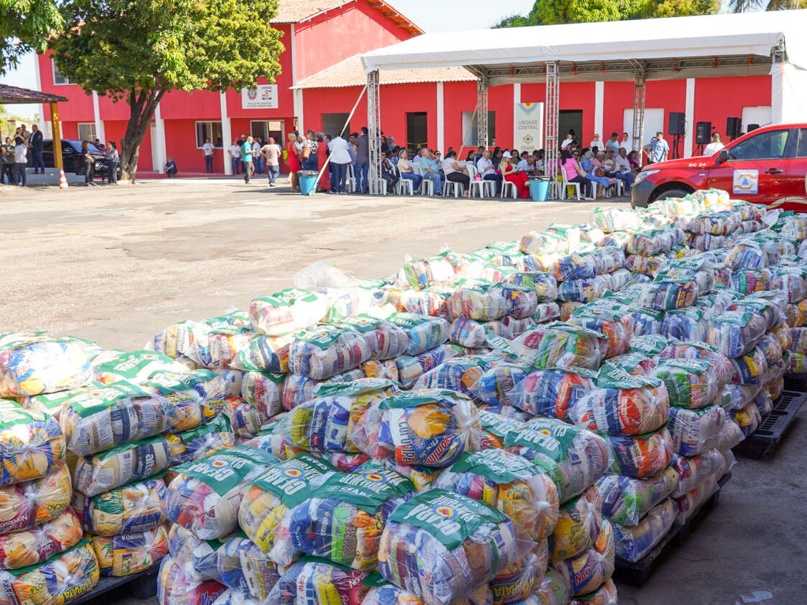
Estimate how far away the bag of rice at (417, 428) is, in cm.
313.9
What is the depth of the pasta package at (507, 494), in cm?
301.4
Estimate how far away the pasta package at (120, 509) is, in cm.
415.2
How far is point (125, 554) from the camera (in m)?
4.184
